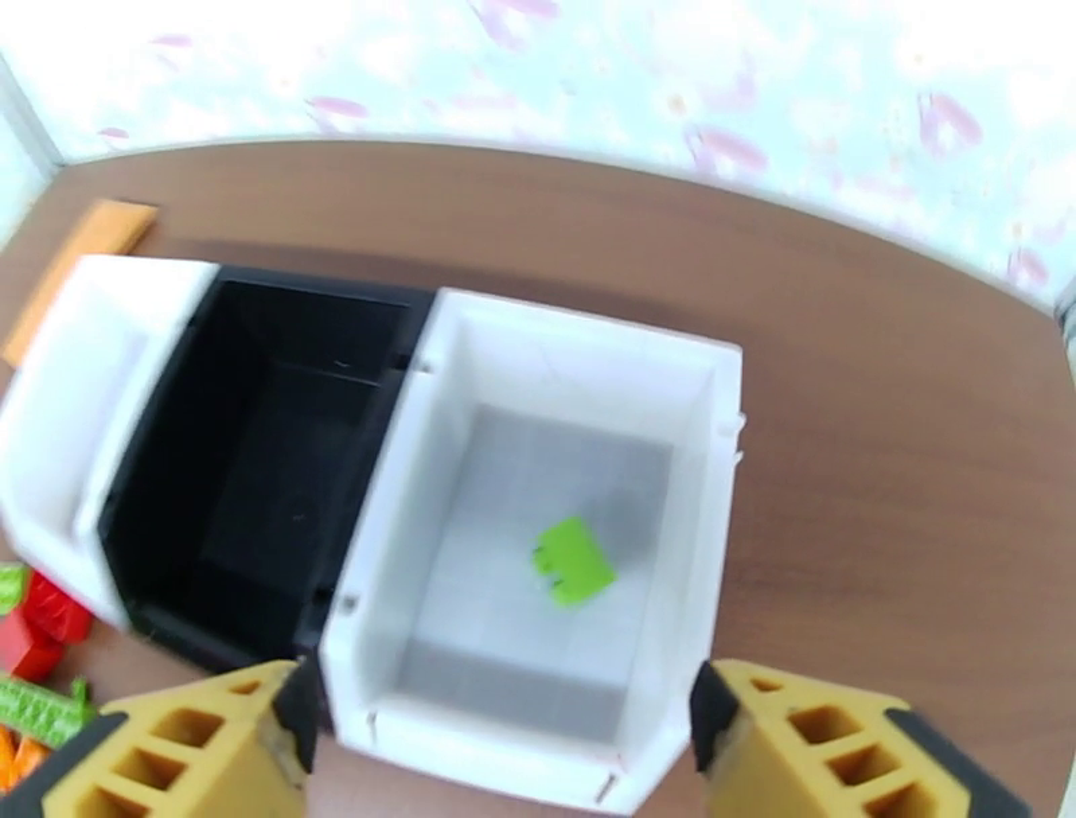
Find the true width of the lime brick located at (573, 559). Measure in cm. The lime brick located at (573, 559) is roughly 2.3cm across.
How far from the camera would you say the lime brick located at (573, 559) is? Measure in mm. Looking through the camera, the lime brick located at (573, 559) is about 211mm away.
